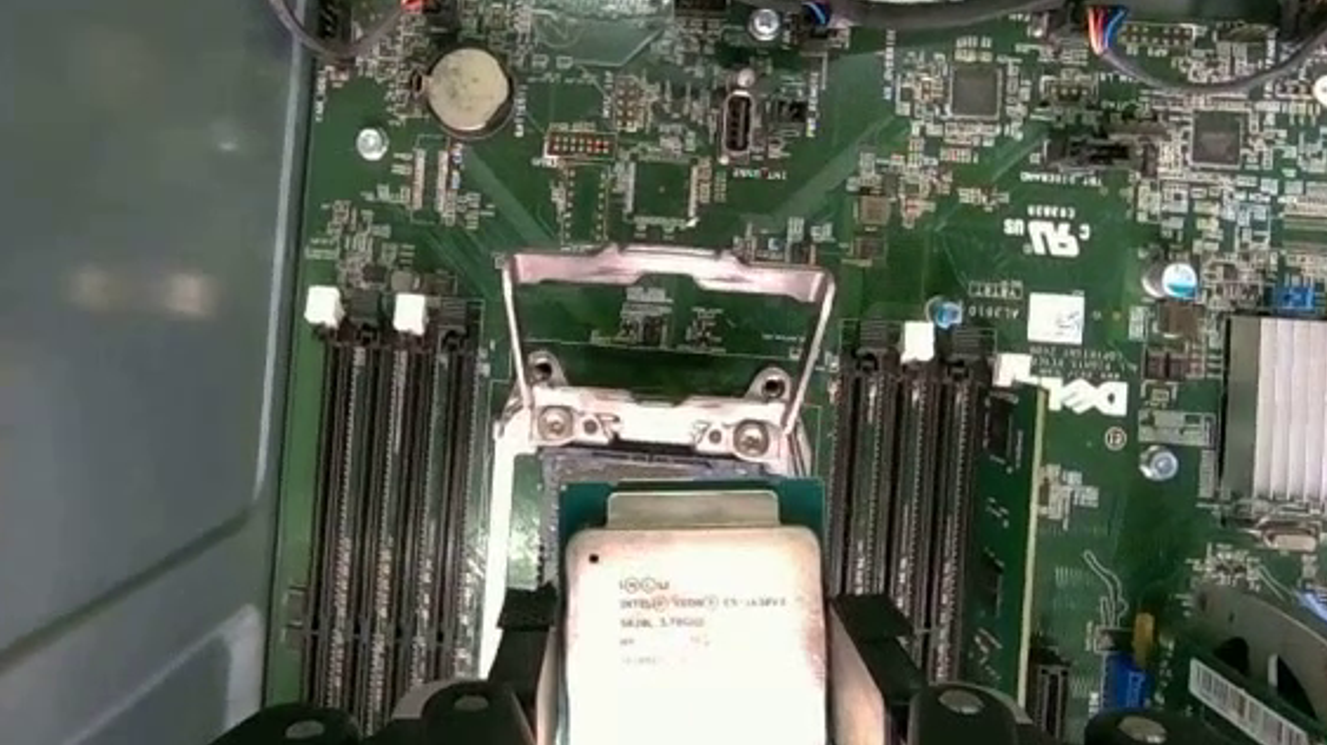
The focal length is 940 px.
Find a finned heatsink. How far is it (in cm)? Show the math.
Position in the image: (1302, 390)
Endpoints: (1296, 501), (1302, 322)
Size in the image = sqrt((1302 - 1296)^2 + (501 - 322)^2) = 179 px
Actual size ≈ 4.1 cm
Distance from the camera = focal length * actual size / size in the image = 940 * 4.1 / 179 = 21.5 cm
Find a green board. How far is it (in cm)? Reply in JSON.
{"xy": [908, 166], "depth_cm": 22.5}
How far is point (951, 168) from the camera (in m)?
0.224
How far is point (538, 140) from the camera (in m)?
0.229
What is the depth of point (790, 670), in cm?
14.0
